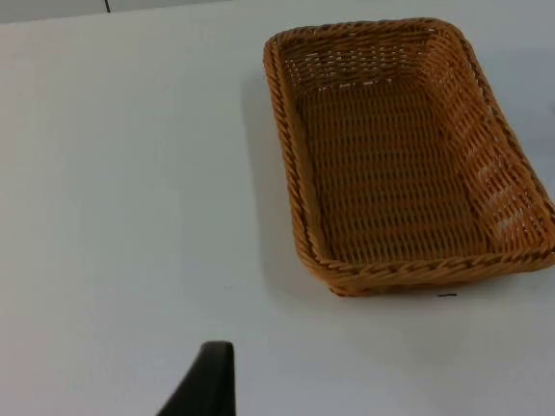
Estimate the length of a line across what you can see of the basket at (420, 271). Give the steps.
Physical span ~ 19.0 cm
Edges: (285, 172), (513, 132)
Apparent span = sqrt((513 - 285)**2 + (172 - 132)**2) = 231 px
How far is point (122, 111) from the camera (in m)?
0.611
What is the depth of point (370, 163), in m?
0.533
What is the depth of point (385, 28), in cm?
56.9
